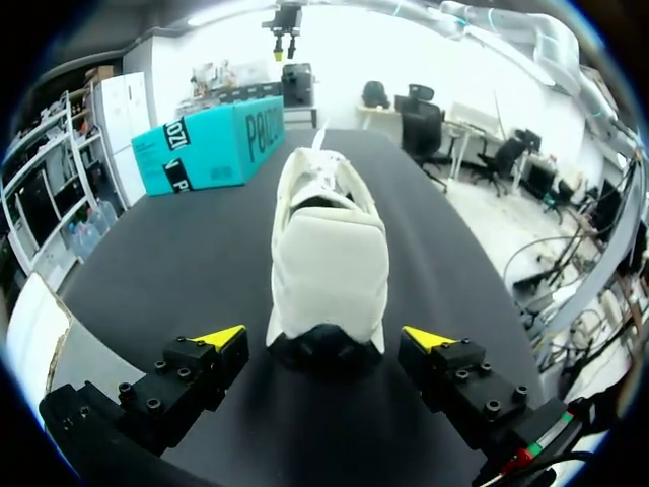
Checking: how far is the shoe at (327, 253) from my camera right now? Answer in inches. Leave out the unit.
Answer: 3.5
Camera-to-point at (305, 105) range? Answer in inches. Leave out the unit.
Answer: 87.2
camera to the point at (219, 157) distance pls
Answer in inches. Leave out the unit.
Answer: 13.3
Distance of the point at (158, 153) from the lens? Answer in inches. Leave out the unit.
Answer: 12.2
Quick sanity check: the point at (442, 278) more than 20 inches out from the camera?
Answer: No
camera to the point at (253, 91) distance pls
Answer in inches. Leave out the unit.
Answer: 81.0
